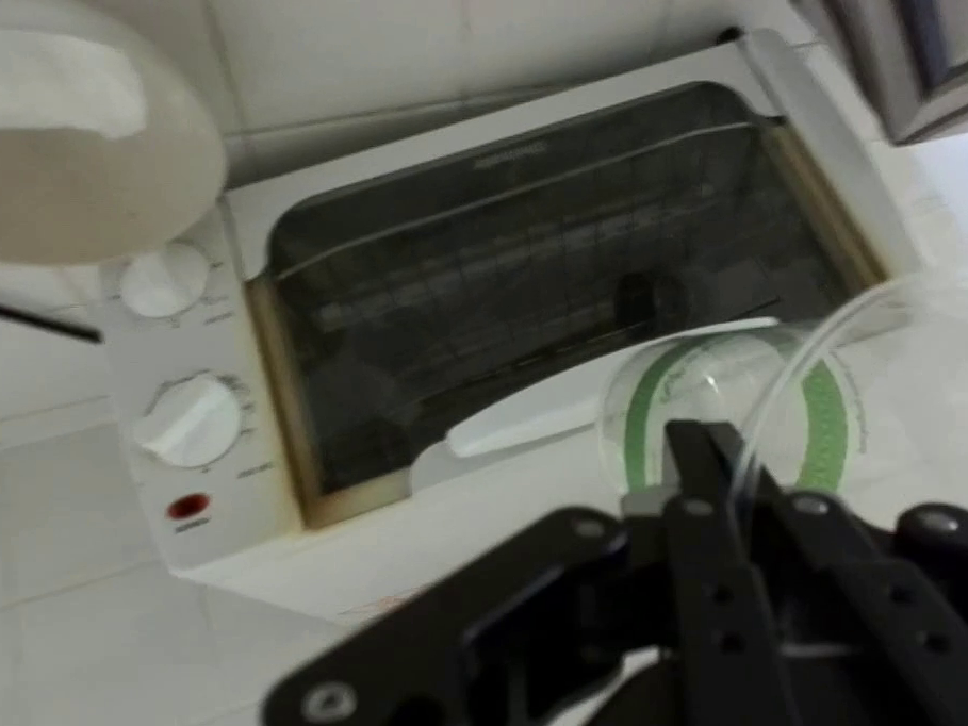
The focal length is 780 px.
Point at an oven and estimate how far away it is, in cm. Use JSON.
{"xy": [400, 280], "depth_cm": 40.5}
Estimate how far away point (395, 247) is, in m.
0.399
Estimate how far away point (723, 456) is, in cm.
14.9
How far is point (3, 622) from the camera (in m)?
0.503
